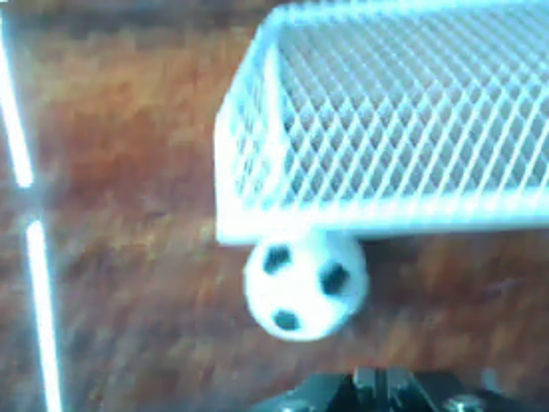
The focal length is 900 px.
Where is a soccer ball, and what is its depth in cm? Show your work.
Pixel: (307, 269)
Edge pixels: (245, 285), (366, 285)
Span in the image = 366 - 245 = 121 px
Real span ≈ 3.6 cm
Depth = focal length · real span / span in the image = 900 · 3.6 / 121 = 26.8 cm
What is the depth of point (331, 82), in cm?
28.4
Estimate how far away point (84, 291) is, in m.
0.298
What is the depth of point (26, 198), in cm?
29.9
